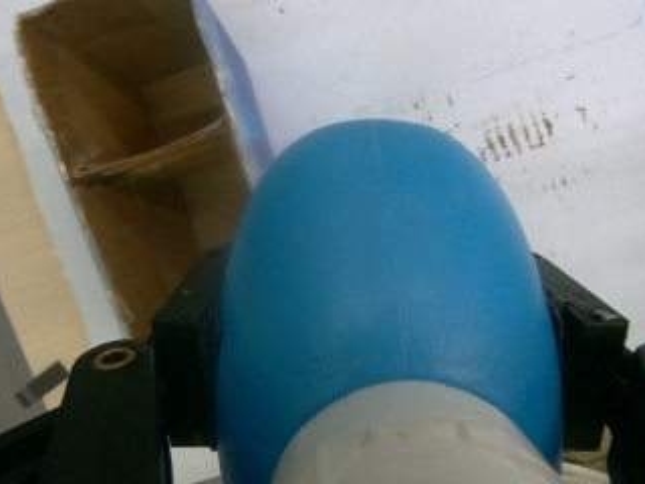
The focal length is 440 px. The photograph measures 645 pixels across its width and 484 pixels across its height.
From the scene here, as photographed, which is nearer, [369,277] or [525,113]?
[369,277]

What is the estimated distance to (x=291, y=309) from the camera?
7.1 cm

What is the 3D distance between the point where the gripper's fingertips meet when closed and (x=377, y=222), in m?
0.039

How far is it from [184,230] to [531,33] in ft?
1.188

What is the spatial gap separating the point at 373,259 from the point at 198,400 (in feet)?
0.126

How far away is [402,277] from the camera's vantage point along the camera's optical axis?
0.070m

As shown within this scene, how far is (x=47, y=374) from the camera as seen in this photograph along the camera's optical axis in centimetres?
46.1

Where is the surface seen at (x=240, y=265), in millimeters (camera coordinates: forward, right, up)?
(82, -15, -4)

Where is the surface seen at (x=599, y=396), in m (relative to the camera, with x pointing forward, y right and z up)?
(0.075, 0.048, -0.027)

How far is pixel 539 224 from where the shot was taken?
1.366 feet

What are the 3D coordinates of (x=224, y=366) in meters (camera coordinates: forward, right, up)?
(0.075, -0.017, -0.021)

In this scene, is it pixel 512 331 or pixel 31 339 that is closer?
pixel 512 331

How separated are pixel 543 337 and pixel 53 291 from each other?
489 mm

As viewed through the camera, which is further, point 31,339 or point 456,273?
point 31,339

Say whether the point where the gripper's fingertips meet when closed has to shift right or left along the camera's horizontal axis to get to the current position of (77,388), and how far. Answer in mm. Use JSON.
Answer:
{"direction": "left", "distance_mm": 46}

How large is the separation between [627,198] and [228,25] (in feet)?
1.339

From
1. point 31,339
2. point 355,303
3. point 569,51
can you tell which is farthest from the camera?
point 31,339

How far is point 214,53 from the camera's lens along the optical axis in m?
0.238

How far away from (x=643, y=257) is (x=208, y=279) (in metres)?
0.470

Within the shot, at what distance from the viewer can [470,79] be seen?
0.402m

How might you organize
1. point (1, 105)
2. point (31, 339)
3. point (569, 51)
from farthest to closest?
1. point (31, 339)
2. point (1, 105)
3. point (569, 51)

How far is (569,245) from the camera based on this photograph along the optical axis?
0.418m

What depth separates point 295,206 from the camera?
81 mm

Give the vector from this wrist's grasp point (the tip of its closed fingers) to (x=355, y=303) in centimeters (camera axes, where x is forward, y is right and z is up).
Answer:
(-4.5, -0.5, -0.2)

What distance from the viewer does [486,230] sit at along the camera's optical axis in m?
0.079

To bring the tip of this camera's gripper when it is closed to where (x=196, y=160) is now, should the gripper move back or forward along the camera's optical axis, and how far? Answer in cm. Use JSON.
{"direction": "forward", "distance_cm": 22.5}
